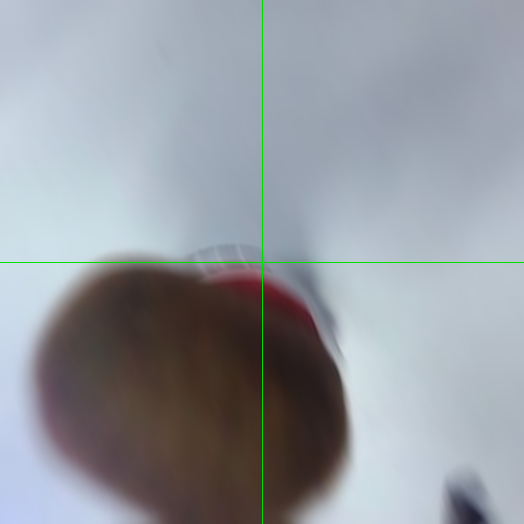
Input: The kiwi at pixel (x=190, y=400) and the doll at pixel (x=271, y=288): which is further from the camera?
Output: the doll
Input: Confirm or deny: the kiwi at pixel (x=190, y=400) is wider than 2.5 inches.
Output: no
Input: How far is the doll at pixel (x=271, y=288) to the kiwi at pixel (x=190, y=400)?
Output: 2.7 inches
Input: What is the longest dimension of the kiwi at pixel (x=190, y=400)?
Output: 2.7 inches
